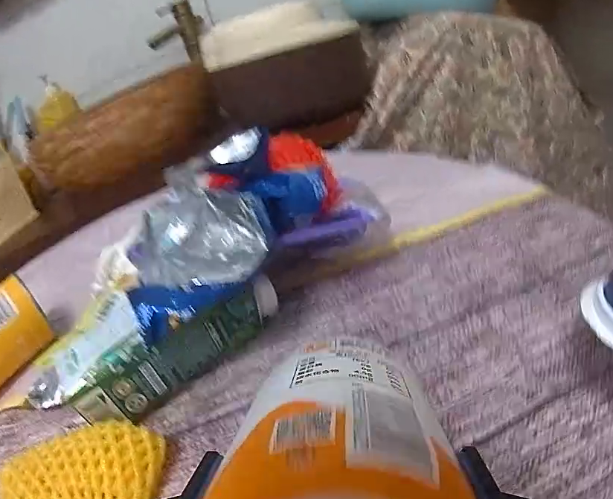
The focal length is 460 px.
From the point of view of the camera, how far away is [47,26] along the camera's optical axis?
896 millimetres

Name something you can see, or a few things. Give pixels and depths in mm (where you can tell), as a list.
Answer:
- round table [564, 437]: 154 mm
- orange foam net [296, 161]
- green carton [184, 348]: 231 mm
- yellow foam net [80, 489]

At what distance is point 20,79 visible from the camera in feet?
3.079

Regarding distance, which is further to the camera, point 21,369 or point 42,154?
point 42,154

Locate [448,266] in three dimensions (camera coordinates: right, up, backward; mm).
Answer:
(88, -9, -275)

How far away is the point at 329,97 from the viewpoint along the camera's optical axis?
0.635 meters

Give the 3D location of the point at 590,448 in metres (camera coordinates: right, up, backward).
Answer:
(0.115, -0.076, -0.146)

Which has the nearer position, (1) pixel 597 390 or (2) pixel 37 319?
(1) pixel 597 390

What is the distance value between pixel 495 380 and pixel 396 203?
7.66 inches

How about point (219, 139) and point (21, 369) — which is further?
point (219, 139)

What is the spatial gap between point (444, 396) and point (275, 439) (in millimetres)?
131

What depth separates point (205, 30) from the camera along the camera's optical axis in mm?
978

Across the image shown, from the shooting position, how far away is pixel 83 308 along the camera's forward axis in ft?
1.201

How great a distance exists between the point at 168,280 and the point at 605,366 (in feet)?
0.692

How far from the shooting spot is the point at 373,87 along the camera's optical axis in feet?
2.171

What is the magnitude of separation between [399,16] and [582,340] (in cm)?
67.7

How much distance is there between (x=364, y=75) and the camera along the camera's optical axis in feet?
2.147

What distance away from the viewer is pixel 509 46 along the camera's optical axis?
24.69 inches
